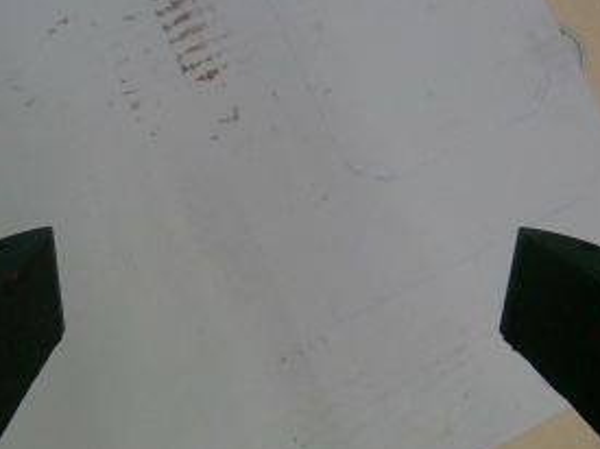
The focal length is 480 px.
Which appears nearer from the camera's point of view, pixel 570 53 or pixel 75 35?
pixel 75 35

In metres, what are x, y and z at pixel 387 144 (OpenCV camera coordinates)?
(0.060, -0.056, 0.345)

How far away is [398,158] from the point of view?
346 mm

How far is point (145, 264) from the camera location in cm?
29.7

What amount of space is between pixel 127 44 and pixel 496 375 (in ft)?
1.114

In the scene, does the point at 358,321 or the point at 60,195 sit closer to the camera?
the point at 60,195

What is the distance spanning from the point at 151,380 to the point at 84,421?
48 mm

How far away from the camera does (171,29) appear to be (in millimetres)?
316

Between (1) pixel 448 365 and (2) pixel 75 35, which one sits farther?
(1) pixel 448 365

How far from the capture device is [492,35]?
1.229 feet

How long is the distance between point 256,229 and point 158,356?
103mm

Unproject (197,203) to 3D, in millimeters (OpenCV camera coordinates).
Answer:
(-68, -14, 309)

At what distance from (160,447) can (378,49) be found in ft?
1.015

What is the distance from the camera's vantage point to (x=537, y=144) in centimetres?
37.4

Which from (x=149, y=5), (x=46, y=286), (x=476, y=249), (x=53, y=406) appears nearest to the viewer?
(x=46, y=286)

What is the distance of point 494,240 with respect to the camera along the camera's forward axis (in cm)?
35.7

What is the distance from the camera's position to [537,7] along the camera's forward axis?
0.387 meters

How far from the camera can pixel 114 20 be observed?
0.307 meters

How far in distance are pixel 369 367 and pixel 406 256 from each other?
0.079 m

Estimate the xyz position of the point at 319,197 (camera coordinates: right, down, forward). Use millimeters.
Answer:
(12, -19, 329)

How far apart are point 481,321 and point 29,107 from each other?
33.8 cm

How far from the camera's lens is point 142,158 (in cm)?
30.3

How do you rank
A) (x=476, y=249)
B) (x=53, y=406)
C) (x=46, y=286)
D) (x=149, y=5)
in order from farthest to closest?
(x=476, y=249) > (x=149, y=5) > (x=53, y=406) > (x=46, y=286)
